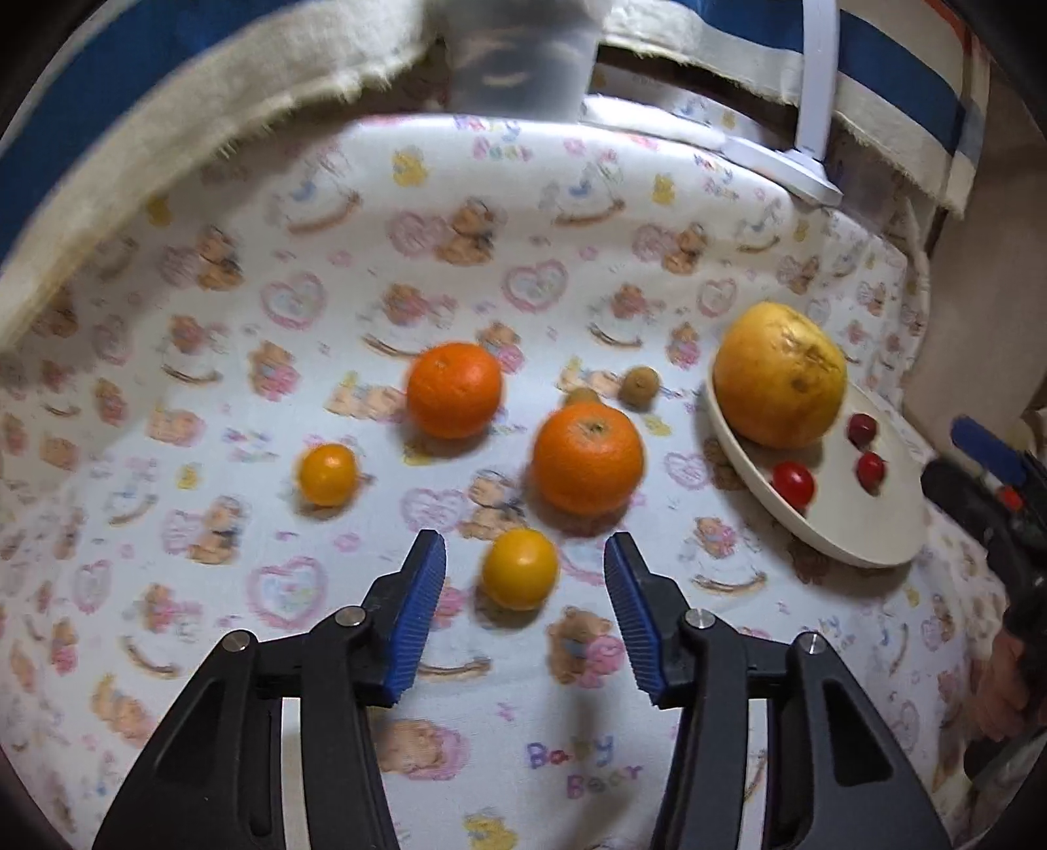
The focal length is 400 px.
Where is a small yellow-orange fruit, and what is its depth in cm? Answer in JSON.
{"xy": [519, 569], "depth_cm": 13.0}
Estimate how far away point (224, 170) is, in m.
0.114
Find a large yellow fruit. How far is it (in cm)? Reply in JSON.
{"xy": [779, 373], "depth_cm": 17.2}
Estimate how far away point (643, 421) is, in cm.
22.4
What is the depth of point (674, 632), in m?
0.071
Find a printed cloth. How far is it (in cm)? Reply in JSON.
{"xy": [197, 365], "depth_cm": 17.4}
